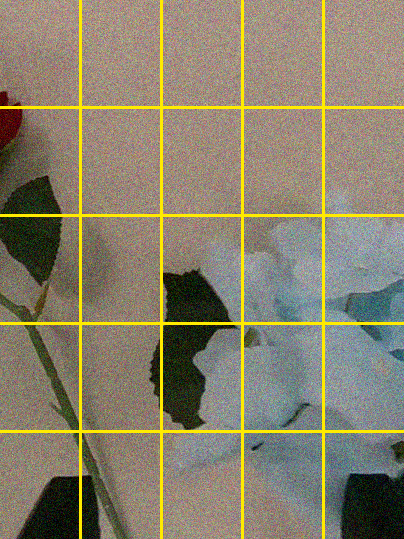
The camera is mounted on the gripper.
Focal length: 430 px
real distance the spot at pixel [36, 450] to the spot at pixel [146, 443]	0.082 m
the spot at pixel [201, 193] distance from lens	0.218 m
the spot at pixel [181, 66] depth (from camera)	0.215 m
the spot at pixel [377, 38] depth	0.185 m
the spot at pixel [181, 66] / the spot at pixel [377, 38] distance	0.092 m
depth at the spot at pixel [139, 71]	0.223 m
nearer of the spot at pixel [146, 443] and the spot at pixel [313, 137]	the spot at pixel [313, 137]
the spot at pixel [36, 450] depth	0.273 m
